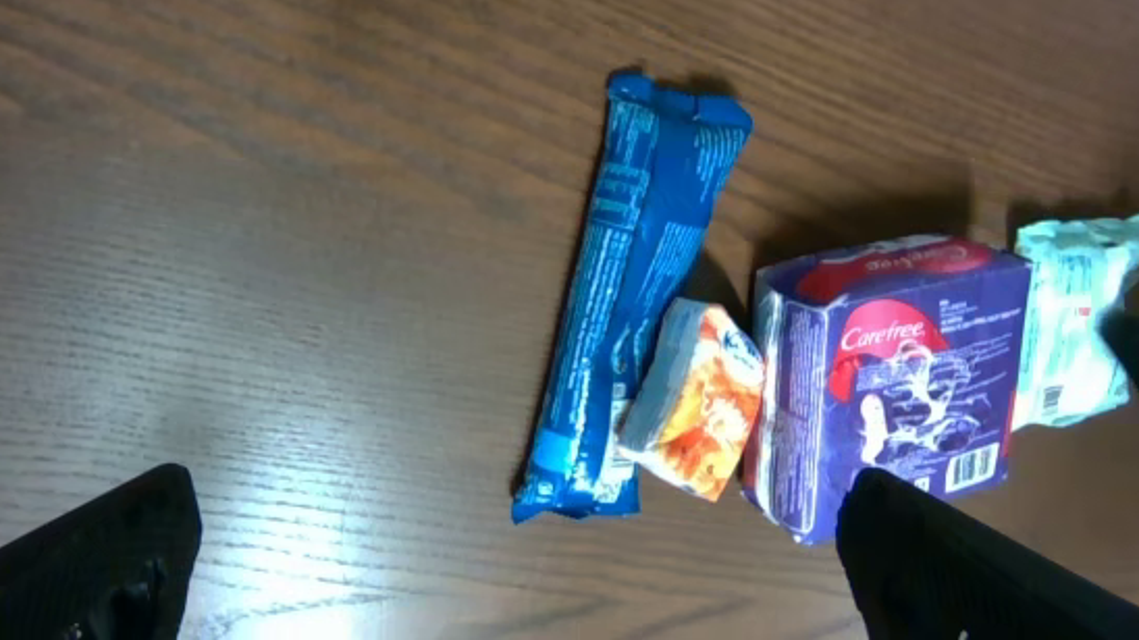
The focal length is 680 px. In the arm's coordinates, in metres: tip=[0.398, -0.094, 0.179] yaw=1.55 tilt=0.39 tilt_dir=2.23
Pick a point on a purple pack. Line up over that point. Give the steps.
Purple pack: at (890, 316)
Where the gripper would land: (368, 257)
Error right in the picture ≈ 0.206 m
Error up in the picture ≈ -0.024 m
Picture right, in the arm's axes = (cos(yaw), sin(yaw)) = (cos(1.55), sin(1.55)) = (0.021, 1.000)
Picture up, in the arm's axes = (-sin(yaw), cos(yaw)) = (-1.000, 0.021)
Move = error right * picture right + error up * picture up = 0.206 * (0.021, 1.000) + (-0.024) * (-1.000, 0.021) = (0.028, 0.205) m
New position = tip + move = (0.398, -0.094) + (0.028, 0.205) = (0.426, 0.111) m
Length of the move = sqrt(0.028^2 + 0.205^2) = 0.207 m
Lined up to begin with (within 0.02 m)? 0.207 >= 0.02, so no
